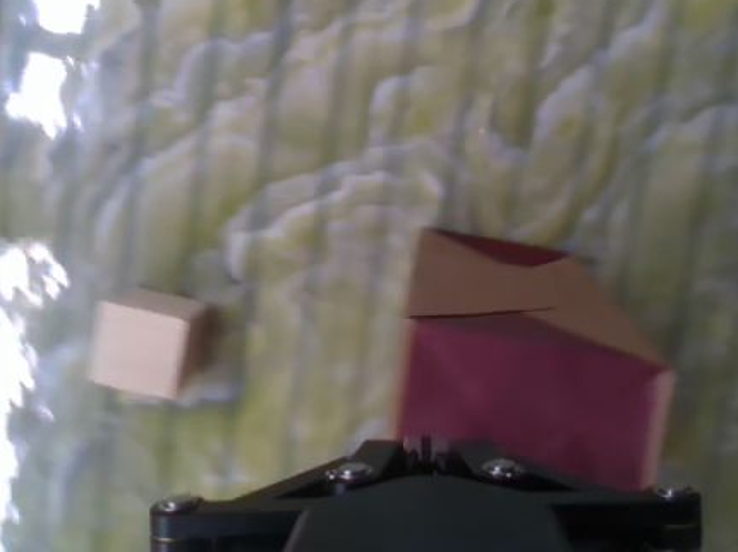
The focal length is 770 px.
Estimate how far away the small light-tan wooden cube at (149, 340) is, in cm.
46.2
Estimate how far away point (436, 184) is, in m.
0.496
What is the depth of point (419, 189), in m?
0.496
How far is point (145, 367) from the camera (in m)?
0.460
